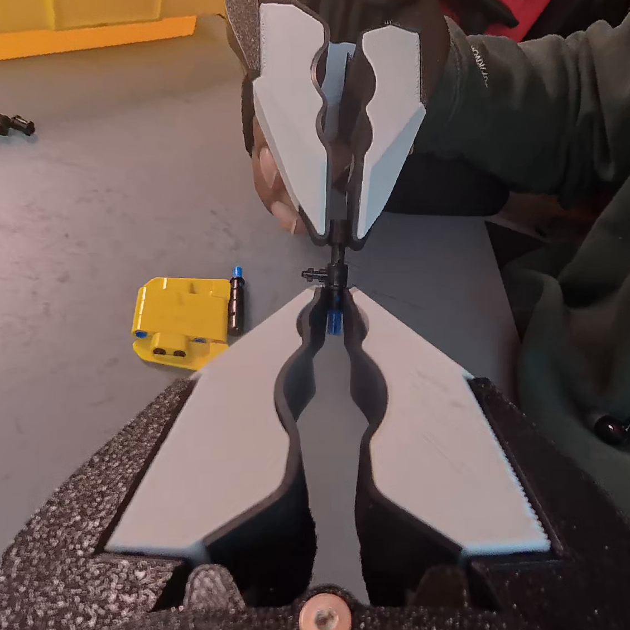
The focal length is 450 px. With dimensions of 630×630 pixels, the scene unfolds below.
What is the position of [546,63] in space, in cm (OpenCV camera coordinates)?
(16.7, -17.9, 32.4)

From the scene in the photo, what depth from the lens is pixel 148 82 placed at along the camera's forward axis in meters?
0.32

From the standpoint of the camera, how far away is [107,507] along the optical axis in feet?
0.23

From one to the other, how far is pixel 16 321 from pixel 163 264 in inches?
2.61

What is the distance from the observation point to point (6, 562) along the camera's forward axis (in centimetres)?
6.2

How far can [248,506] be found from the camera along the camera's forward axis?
0.07 m

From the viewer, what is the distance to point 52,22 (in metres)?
0.26

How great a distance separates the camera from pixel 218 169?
0.940ft

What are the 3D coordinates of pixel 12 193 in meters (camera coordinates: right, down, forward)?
(-0.140, -0.056, 0.222)

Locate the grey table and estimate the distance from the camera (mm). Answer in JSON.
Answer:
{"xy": [34, 352], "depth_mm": 178}

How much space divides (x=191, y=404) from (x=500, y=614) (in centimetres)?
6.3

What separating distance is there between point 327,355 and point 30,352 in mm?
126

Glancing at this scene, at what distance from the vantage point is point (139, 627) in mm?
51

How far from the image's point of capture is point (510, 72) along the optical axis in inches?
12.26

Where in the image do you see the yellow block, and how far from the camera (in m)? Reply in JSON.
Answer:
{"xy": [179, 326], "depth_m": 0.199}
